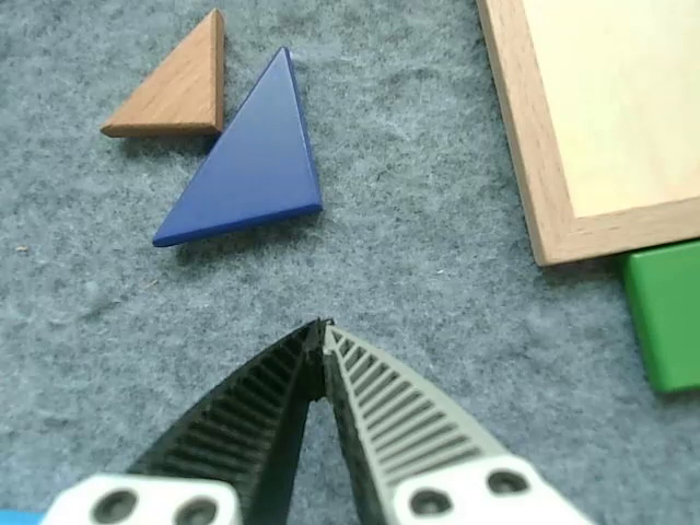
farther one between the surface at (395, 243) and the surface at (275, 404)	surface at (395, 243)
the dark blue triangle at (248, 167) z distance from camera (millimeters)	134
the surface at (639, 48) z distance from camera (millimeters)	131
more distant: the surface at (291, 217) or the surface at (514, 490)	surface at (291, 217)
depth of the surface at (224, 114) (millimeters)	145
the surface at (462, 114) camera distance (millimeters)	138
